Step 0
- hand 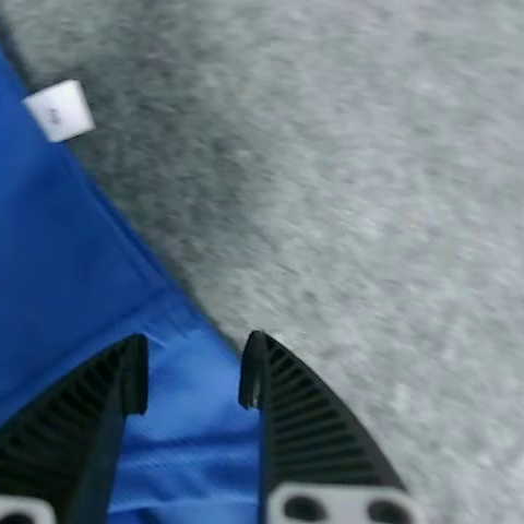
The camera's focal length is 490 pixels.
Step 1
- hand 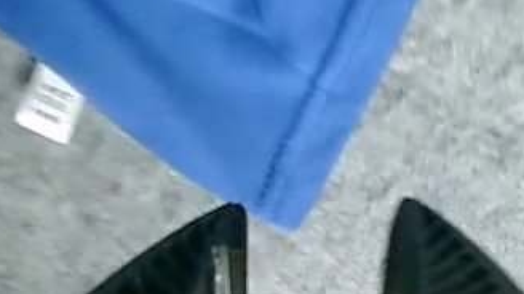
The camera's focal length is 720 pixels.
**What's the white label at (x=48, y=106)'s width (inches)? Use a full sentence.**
A grasp on the white label at (x=48, y=106) requires a jaw opening of about 0.6 inches.

